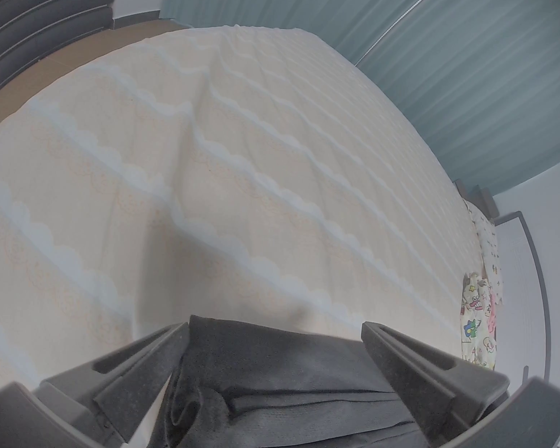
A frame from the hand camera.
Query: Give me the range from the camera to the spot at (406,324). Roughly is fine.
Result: 208 millimeters
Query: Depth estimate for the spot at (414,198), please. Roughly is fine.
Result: 375 millimeters
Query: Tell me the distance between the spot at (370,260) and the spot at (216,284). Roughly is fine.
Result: 174 millimeters
